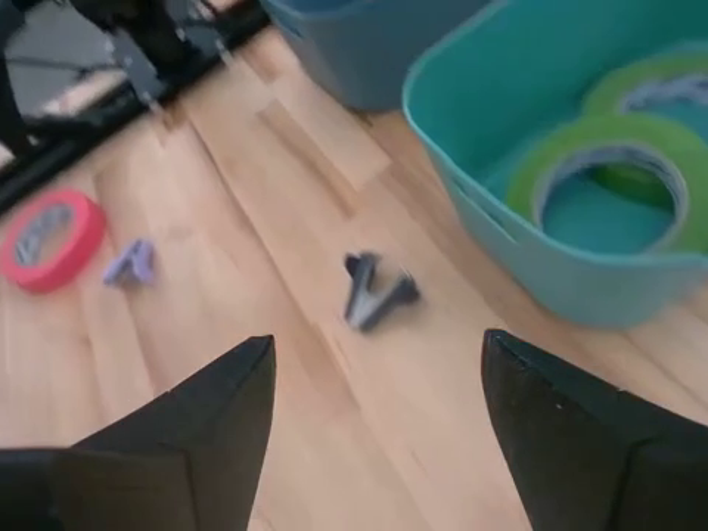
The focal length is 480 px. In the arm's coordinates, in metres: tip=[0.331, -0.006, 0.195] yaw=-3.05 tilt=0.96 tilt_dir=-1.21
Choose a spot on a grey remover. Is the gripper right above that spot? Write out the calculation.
Grey remover: at (366, 301)
Where the gripper would land: (484, 478)
Error right in the picture ≈ -0.063 m
Error up in the picture ≈ 0.119 m
Picture right, in the arm's axes = (cos(yaw), sin(yaw)) = (cos(-3.05), sin(-3.05)) = (-0.996, -0.091)
Picture up, in the arm's axes = (-sin(yaw), cos(yaw)) = (0.091, -0.996)
Move = error right × picture right + error up × picture up = -0.063 × (-0.996, -0.091) + 0.119 × (0.091, -0.996) = (0.074, -0.113) m
Target = tip + move = (0.331, -0.006) + (0.074, -0.113) = (0.405, -0.119) m
Length of the move = √(0.074² + (-0.113)²) = 0.135 m
Lined up (within 0.02 m)? 0.135 ≥ 0.02, so no
